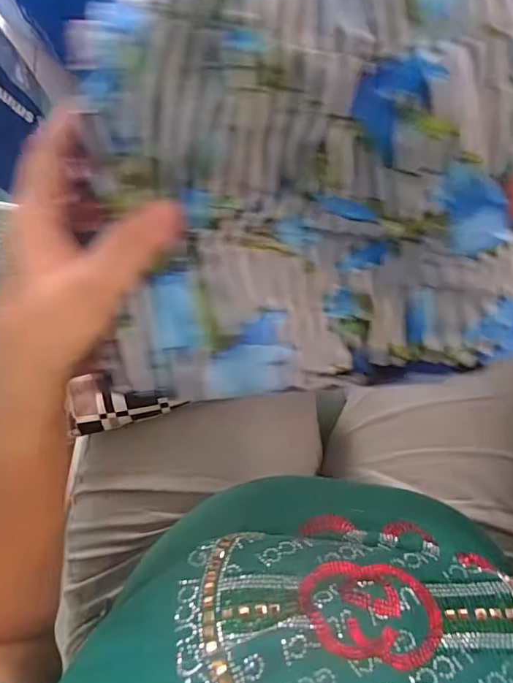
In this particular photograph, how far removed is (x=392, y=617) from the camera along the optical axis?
231 millimetres

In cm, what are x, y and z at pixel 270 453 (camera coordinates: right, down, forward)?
(1.5, 11.4, 47.7)

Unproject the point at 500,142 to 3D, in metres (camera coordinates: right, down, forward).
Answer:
(0.116, -0.094, 0.221)

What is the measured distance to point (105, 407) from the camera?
0.425 meters

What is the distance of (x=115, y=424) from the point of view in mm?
430

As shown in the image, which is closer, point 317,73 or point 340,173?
point 317,73

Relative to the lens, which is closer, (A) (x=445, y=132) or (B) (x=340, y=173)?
(A) (x=445, y=132)

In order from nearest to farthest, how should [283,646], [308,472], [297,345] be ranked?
[283,646], [297,345], [308,472]

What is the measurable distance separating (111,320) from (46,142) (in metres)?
0.093

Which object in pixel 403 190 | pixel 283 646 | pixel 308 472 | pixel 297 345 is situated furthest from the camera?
pixel 308 472

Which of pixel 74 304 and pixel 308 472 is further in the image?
pixel 308 472

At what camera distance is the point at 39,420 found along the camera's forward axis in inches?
10.13

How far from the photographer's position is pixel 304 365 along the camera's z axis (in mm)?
260

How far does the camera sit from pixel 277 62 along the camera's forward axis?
212mm

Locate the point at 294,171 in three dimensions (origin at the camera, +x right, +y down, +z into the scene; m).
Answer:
(0.019, -0.083, 0.236)

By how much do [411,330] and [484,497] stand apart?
0.257 m

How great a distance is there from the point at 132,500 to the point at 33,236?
0.856 feet

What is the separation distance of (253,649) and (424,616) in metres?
0.094

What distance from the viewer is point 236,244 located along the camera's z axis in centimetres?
24.8

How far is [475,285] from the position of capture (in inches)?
9.65

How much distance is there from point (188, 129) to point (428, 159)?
110mm

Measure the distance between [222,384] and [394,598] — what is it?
0.473 feet

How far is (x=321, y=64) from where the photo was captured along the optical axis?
21.2 cm
